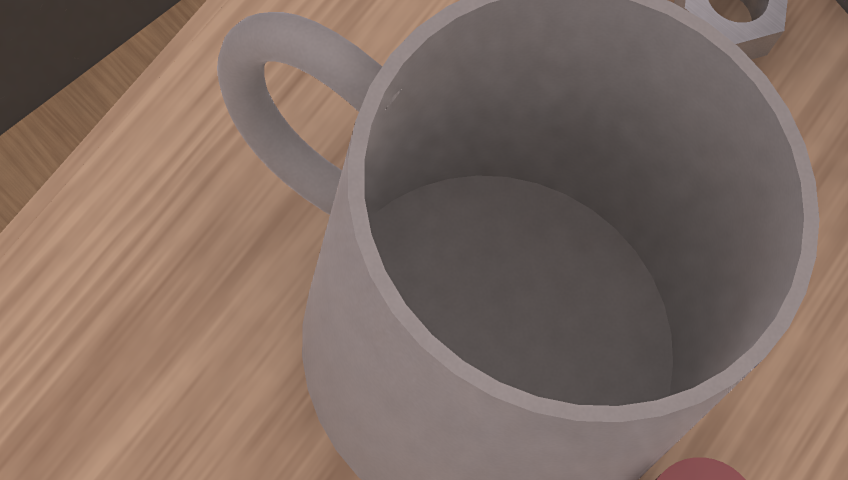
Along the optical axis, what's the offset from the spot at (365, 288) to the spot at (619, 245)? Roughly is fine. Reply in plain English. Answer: The distance from the camera to the spot at (619, 245) exceeds that to the spot at (365, 288) by 4 inches.
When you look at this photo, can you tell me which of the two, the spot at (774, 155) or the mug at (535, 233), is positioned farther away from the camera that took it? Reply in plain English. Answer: In this photo, of the spot at (774, 155) and the mug at (535, 233), the more distant one is the mug at (535, 233).
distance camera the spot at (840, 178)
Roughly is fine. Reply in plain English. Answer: Seen from the camera, the spot at (840, 178) lies at a depth of 18 inches.
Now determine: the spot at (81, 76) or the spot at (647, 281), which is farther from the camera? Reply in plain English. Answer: Between the spot at (81, 76) and the spot at (647, 281), the object deeper in the scene is the spot at (81, 76).
